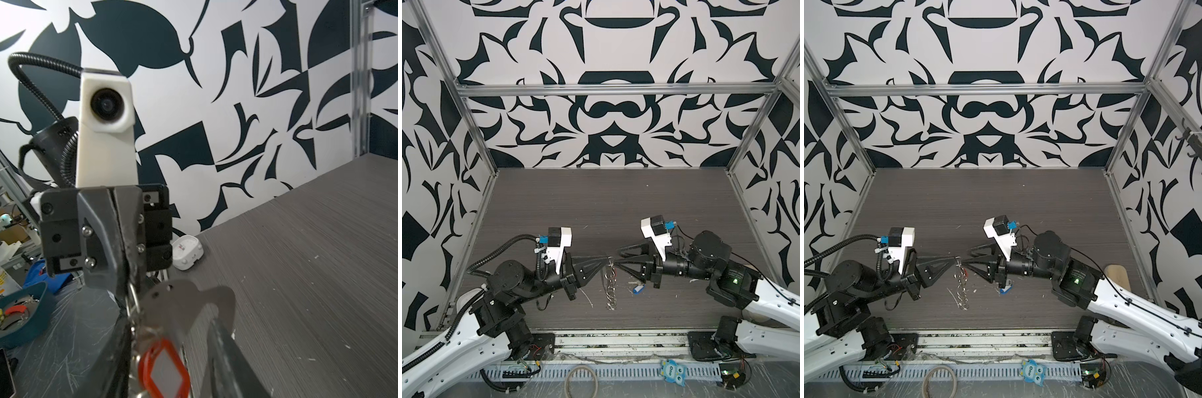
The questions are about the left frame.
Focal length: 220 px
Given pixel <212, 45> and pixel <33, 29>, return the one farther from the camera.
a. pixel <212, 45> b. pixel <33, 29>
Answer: a. pixel <212, 45>
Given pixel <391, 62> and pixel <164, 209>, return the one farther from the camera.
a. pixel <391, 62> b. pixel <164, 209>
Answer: a. pixel <391, 62>
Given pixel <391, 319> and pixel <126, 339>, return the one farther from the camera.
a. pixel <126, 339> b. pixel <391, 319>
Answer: b. pixel <391, 319>
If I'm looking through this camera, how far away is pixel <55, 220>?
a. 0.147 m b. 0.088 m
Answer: a. 0.147 m
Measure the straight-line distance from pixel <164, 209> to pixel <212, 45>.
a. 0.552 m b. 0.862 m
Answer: a. 0.552 m
